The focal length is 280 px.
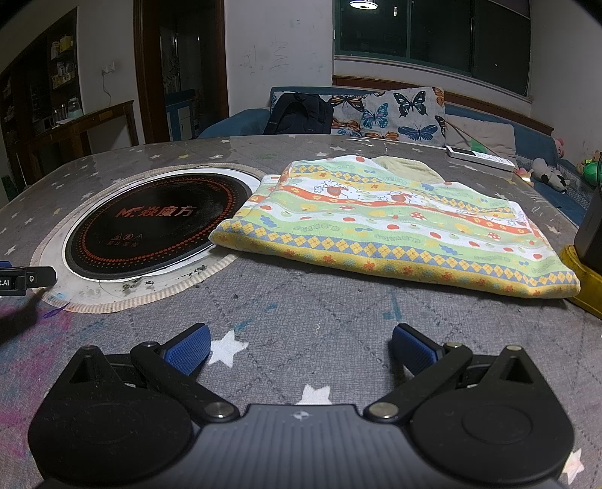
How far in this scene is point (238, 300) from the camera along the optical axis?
0.568ft

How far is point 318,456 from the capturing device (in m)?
0.042

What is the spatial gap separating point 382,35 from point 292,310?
280.6 centimetres

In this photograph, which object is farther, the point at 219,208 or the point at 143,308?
the point at 219,208

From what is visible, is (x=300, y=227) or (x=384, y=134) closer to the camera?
(x=300, y=227)

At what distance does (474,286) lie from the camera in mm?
166

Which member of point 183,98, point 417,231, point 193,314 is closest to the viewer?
point 193,314

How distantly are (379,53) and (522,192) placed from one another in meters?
2.480

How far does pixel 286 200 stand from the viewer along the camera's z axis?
0.774 ft

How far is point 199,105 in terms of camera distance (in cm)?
313.4

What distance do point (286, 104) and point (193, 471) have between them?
1451mm

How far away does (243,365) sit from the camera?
13.5cm

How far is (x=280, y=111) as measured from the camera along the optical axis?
4.124 ft

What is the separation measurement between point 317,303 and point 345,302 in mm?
17

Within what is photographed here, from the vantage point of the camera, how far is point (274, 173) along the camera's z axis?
33.9cm

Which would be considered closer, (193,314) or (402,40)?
(193,314)

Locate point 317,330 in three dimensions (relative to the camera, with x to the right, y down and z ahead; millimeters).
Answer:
(8, 40, 154)

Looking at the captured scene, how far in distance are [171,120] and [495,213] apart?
10.447ft

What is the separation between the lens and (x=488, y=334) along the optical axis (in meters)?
0.143

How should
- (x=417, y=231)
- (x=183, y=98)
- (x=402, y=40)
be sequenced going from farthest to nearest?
(x=183, y=98) → (x=402, y=40) → (x=417, y=231)

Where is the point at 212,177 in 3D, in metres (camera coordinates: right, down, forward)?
(-0.122, -0.108, 0.342)

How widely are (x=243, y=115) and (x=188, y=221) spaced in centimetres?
140.9

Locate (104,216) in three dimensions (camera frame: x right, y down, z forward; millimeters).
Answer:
(-247, -54, 275)
